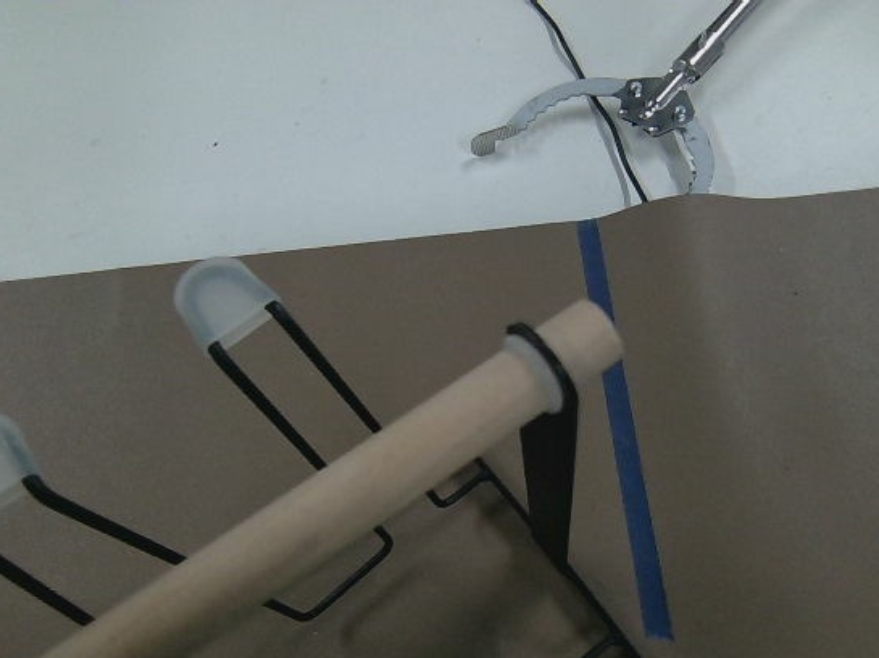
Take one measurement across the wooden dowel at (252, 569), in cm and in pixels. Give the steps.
Real size: about 1.3 cm
Opposite edges: (227, 533), (270, 595)
Apparent size = sqrt((270 - 227)^2 + (595 - 533)^2) = 75 px
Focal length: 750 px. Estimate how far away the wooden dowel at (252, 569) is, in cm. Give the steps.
Distance = focal length * real size / apparent size = 750 * 1.3 / 75 = 13.0 cm
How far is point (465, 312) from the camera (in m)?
0.350
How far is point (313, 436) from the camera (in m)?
0.331
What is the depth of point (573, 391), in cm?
13.8
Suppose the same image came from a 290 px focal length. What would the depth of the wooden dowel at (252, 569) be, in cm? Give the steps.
Distance = focal length * real size / apparent size = 290 * 1.3 / 75 = 5.0 cm
